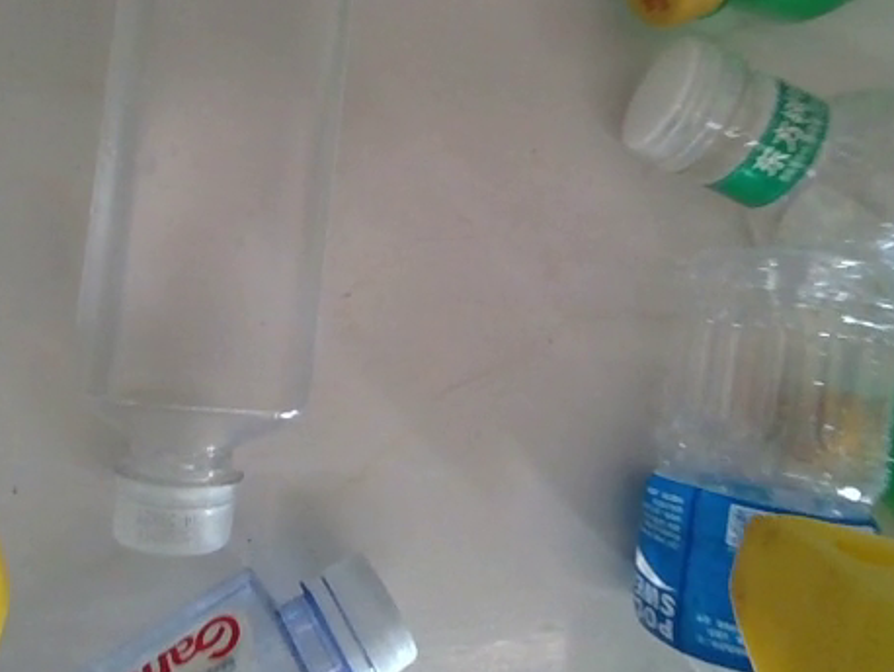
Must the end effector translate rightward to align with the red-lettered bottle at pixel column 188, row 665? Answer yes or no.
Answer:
no
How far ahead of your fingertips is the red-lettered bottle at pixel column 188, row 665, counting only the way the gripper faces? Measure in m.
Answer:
0.054 metres
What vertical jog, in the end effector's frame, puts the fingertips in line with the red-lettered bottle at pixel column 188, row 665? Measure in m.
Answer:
down by 0.091 metres
